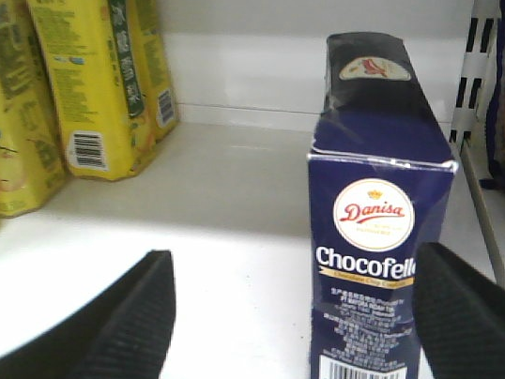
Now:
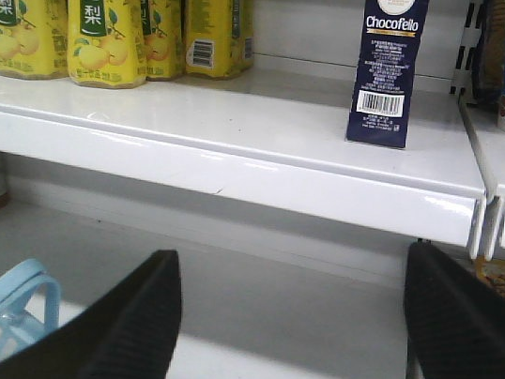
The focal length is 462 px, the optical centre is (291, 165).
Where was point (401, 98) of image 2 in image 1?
[401, 372]
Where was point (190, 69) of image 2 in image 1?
[77, 172]
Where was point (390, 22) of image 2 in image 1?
[365, 262]
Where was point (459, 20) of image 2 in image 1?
[457, 44]
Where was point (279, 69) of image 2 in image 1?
[216, 122]
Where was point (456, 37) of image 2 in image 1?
[455, 67]
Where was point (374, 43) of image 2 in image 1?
[337, 293]
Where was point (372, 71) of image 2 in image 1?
[340, 333]
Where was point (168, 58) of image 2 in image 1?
[28, 183]
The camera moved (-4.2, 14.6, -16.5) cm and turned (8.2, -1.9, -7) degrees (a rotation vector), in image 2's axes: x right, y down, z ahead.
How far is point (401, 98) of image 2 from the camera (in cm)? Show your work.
In image 1: (401, 372)
Lens distortion: small
With the camera's turn undone = (401, 372) rotated by (-8.2, 1.9, 7) degrees = (394, 474)
Parallax in y = 474 - 98 = 376 px
Pixels from centre = 474 - 165 = 309 px
Depth = (focal length · move down - pixels from centre · move ahead) / parallax = (462 · 14.6 - 309 · (-16.5)) / 376 = (6745.2 - (-5098.5)) / 376 = 11843.7 / 376 = 31.5 cm
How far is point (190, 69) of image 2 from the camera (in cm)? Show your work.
In image 1: (77, 172)
Lens distortion: small
With the camera's turn undone = (77, 172) rotated by (-8.2, 1.9, 7) degrees = (90, 213)
Parallax in y = 213 - 69 = 144 px
Pixels from centre = 213 - 165 = 48 px
Depth = (focal length · move down - pixels from centre · move ahead) / parallax = (462 · 14.6 - 48 · (-16.5)) / 144 = (6745.2 - (-792)) / 144 = 7537.2 / 144 = 52.3 cm
